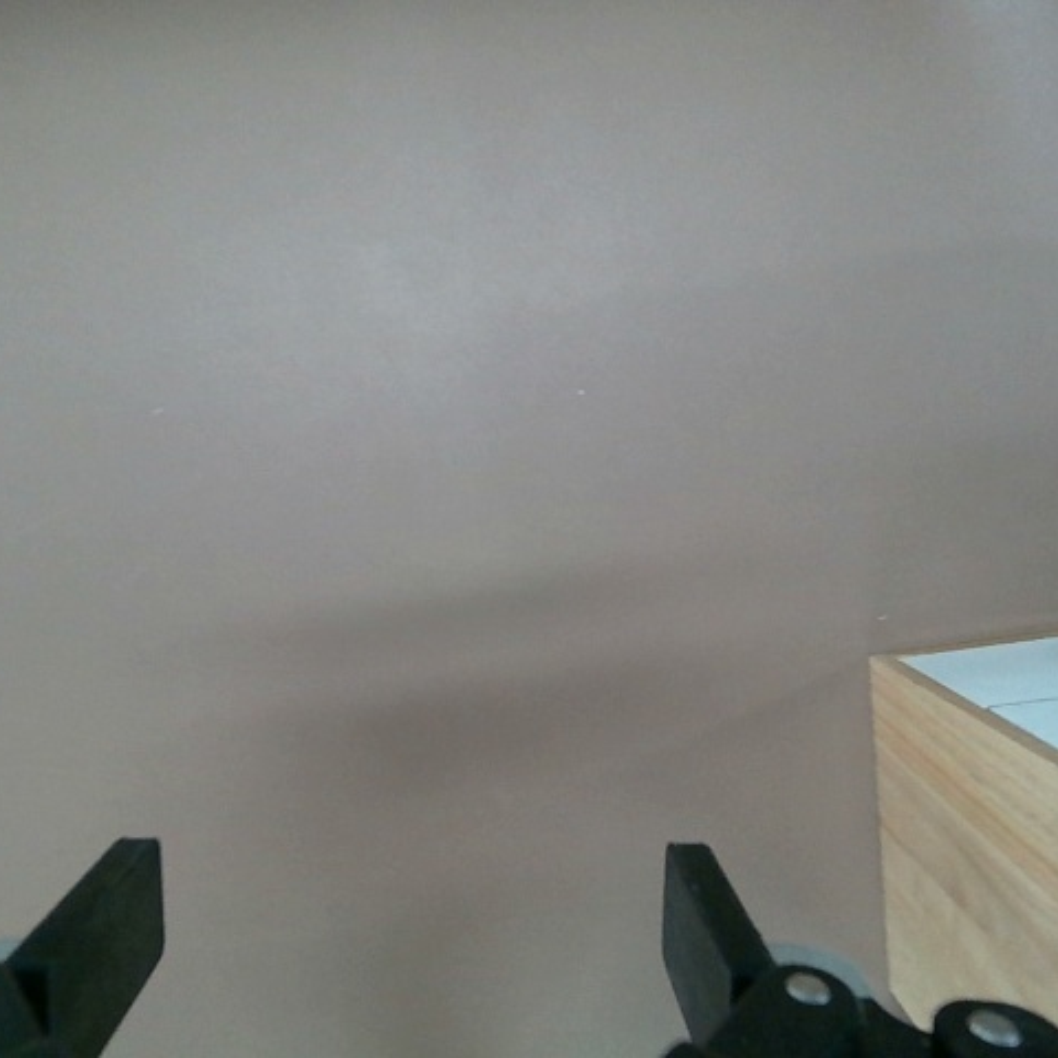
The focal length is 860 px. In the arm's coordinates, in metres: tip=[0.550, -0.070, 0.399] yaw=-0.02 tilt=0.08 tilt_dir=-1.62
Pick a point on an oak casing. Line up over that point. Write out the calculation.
Oak casing: at (981, 849)
Where the gripper would land: (456, 527)
Offset right in the image: about 0.291 m
Offset up in the image: about -0.166 m
Image right, in the arm's axes = (cos(yaw), sin(yaw)) = (cos(-0.02), sin(-0.02)) = (1.000, -0.020)
Image up, in the arm's axes = (-sin(yaw), cos(yaw)) = (0.020, 1.000)
Move = offset right * image right + offset up * image up = 0.291 * (1.000, -0.020) + (-0.166) * (0.020, 1.000) = (0.288, -0.172) m
New position = tip + move = (0.550, -0.070) + (0.288, -0.172) = (0.838, -0.242) m
Length of the move = sqrt(0.288^2 + (-0.172)^2) = 0.335 m
Lined up before moving (within 0.02 m)? 0.335 >= 0.02, so no
